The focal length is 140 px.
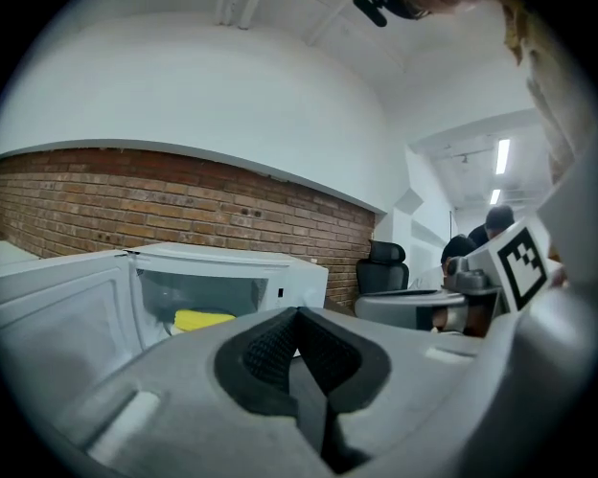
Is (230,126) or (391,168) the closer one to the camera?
(230,126)

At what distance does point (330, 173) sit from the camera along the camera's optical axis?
0.863 metres

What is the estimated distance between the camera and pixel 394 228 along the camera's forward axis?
1.141 m

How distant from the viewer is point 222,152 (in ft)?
1.857

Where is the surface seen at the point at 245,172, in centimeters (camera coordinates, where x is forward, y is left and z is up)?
(73.7, 29.5, 36.8)

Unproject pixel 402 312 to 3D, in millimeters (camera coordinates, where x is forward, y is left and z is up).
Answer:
(100, -89, -63)

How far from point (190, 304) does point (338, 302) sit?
1031 mm

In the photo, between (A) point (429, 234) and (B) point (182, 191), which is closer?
(B) point (182, 191)

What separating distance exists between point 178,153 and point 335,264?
47.46 inches

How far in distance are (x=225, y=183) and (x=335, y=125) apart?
0.879 metres

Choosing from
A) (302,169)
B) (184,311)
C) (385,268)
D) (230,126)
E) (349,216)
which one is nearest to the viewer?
(184,311)

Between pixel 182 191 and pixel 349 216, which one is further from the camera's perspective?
pixel 349 216

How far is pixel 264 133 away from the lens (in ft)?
2.136

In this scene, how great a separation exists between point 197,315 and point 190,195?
23.32 inches

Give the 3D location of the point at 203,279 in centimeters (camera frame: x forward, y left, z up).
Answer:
(46.0, 34.6, -14.6)

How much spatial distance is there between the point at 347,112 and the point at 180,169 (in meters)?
1.292

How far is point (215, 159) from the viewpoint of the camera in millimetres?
616

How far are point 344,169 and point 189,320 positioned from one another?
3.647ft

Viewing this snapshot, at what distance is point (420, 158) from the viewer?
4.206ft

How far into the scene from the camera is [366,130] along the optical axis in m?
1.072

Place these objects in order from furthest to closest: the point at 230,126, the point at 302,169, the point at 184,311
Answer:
the point at 302,169 → the point at 230,126 → the point at 184,311

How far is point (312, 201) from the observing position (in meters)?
0.956

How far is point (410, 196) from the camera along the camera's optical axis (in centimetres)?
115.1
